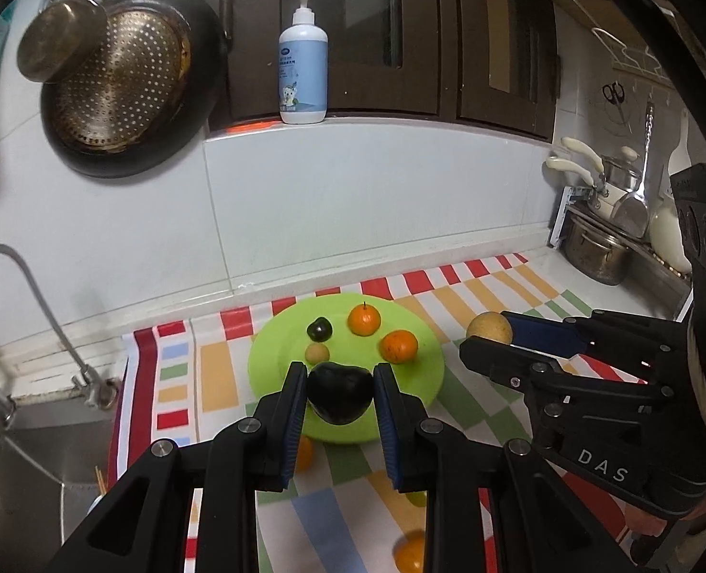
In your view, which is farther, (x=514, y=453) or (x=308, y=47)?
(x=308, y=47)

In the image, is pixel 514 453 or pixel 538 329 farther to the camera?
pixel 538 329

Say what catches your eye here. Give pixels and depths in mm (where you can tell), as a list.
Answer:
- sink (23, 474)
- soap bottle (303, 63): 264 mm
- pan (123, 82)
- small tan fruit (317, 353): 316 mm
- curved faucet (54, 323)
- green plate (425, 374): 304 mm

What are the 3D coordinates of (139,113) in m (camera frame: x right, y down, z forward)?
(-0.199, -0.167, 0.186)

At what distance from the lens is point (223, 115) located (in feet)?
1.013

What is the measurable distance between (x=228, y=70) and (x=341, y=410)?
0.401 meters

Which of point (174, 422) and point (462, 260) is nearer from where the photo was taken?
point (174, 422)

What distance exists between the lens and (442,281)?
47.3 cm

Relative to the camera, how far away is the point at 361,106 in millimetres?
379

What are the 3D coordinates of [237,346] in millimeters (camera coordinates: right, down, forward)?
(-148, 77, 351)

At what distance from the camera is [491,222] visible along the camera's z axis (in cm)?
52.3

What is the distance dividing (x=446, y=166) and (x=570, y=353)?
14.46 inches

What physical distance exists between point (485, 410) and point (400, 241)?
11.10 inches

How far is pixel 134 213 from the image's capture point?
268mm

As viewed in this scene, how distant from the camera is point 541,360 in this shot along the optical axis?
0.346 feet

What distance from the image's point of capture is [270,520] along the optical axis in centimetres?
18.0

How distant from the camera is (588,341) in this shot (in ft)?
0.376

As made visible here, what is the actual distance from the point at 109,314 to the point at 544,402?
47.0 cm
